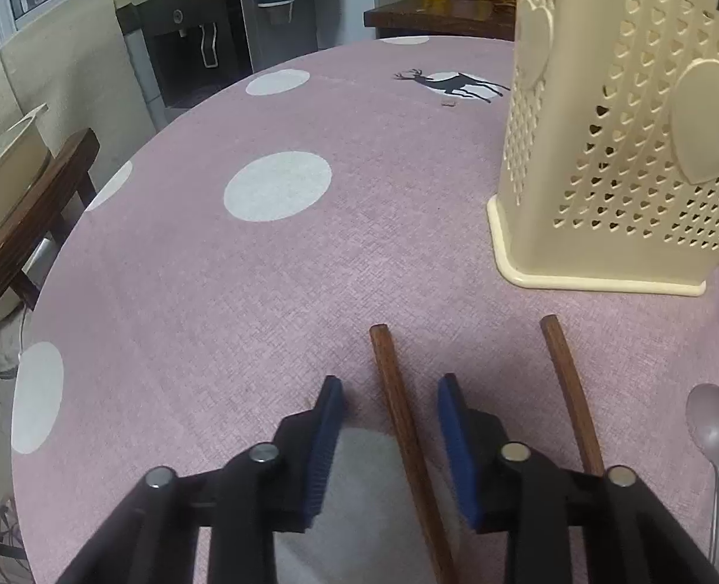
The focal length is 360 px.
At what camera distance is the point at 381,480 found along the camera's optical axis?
0.111 metres

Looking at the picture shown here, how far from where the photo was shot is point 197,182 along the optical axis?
228mm

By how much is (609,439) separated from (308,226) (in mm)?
173

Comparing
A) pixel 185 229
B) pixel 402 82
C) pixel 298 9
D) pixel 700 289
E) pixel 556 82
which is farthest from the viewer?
pixel 298 9

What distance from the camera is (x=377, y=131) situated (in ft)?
0.794

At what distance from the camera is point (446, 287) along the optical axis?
0.155 metres

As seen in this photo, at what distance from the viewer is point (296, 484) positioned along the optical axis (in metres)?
0.068

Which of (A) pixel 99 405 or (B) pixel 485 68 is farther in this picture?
(B) pixel 485 68

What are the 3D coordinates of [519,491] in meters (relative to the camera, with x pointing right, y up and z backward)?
(0.031, -0.040, -0.059)

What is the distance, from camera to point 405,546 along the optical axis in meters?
0.096

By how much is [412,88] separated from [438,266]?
21.4 centimetres

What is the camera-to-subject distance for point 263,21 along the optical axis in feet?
1.860

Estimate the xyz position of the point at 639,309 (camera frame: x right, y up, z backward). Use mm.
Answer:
(135, -8, -136)

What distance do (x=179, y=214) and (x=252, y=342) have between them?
0.117m

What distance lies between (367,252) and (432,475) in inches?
4.11

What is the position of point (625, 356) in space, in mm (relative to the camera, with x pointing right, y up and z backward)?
(114, -28, -124)

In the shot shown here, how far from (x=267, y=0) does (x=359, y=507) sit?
76.0 centimetres

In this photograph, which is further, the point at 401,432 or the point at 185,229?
the point at 185,229

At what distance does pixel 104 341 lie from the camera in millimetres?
156

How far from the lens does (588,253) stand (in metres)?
0.131

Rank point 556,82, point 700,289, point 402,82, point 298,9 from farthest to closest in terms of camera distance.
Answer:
1. point 298,9
2. point 402,82
3. point 700,289
4. point 556,82

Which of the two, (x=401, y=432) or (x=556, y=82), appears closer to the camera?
(x=556, y=82)

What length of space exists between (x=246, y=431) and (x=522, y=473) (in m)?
0.101
